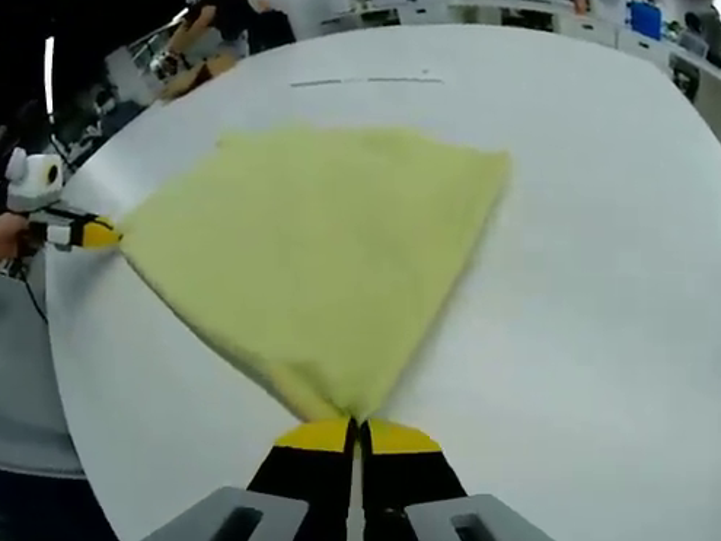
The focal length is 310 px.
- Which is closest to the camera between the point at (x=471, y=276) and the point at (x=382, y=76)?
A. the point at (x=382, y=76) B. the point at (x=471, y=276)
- B.
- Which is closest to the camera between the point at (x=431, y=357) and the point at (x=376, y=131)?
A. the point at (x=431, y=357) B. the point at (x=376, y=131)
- A.
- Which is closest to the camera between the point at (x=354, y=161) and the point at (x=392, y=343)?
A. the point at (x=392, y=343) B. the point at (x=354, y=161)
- A.
